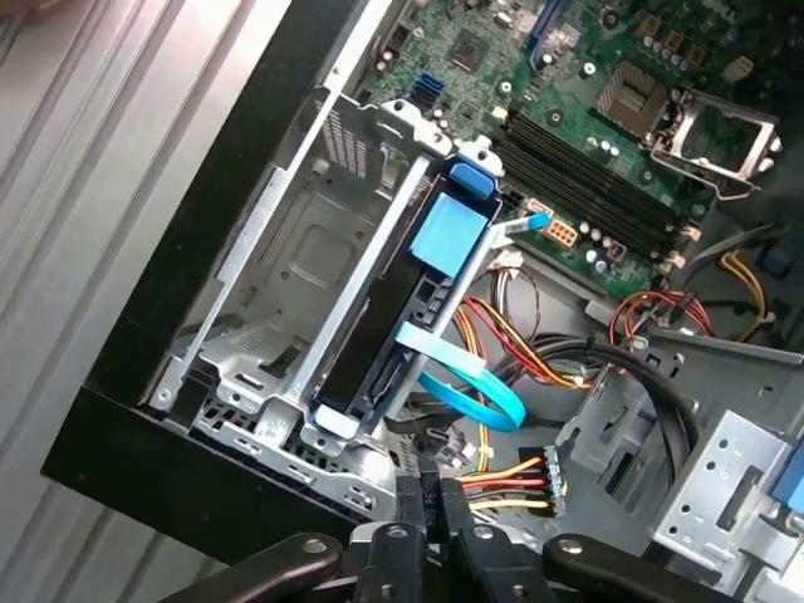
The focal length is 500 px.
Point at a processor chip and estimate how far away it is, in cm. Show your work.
Position in the image: (632, 99)
Edge pixels: (607, 83), (658, 115)
Span in the image = √((658 − 607)² + (115 − 83)²) = 60 px
Actual span ≈ 4.1 cm
Distance = focal length × actual span / span in the image = 500 × 4.1 / 60 = 34.2 cm
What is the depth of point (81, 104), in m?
0.33
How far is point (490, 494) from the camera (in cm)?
16.8
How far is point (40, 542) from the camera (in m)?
0.34
